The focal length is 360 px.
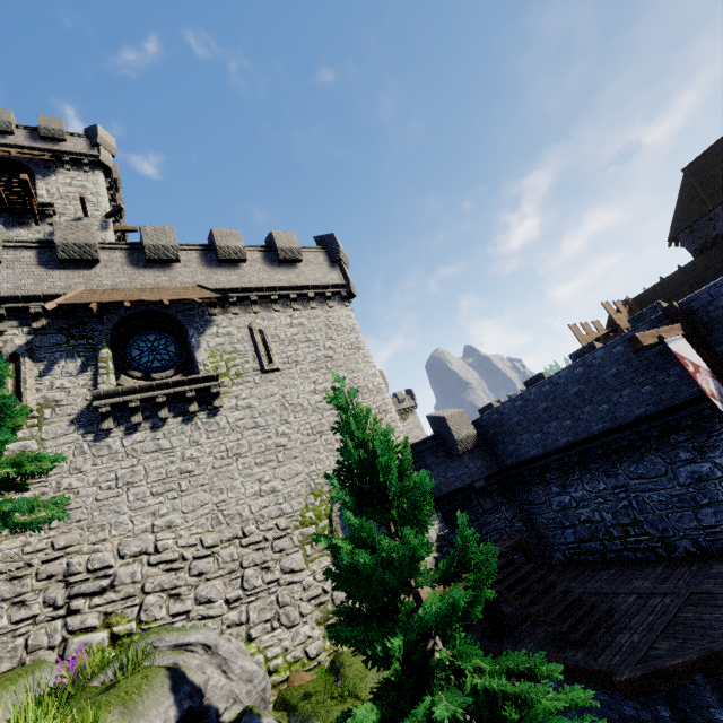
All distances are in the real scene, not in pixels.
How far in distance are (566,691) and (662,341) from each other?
8206 mm

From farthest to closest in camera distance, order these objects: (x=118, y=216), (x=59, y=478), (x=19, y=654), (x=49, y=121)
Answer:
(x=118, y=216)
(x=49, y=121)
(x=59, y=478)
(x=19, y=654)

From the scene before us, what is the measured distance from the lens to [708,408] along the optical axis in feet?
34.2

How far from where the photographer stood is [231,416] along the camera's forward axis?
47.3 feet

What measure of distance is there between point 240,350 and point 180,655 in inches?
433

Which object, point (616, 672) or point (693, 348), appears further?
point (693, 348)

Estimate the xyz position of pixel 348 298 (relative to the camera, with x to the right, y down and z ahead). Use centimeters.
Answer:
(-74, -358, 2064)

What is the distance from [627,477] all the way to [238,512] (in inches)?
546

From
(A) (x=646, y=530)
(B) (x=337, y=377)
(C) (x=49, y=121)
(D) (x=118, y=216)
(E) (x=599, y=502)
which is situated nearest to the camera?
(B) (x=337, y=377)

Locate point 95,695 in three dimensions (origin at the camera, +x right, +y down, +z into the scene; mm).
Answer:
(-4562, 5725, 6199)

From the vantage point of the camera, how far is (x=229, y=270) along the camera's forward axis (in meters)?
17.5

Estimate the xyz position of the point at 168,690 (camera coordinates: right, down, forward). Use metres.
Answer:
(-3.37, 5.75, 6.32)

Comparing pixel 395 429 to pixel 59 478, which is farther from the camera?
pixel 395 429

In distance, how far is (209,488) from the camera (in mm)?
12852

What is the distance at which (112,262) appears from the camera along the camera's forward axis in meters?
15.2

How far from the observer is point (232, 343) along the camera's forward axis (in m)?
16.0

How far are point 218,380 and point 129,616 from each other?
7.76 m

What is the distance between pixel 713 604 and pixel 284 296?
18.3 metres

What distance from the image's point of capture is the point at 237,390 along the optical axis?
15.1 metres

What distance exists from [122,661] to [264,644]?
5454 millimetres

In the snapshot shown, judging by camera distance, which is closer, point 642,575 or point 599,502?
point 642,575

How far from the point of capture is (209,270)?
17.0 m

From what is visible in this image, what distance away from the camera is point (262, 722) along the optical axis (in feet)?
22.8
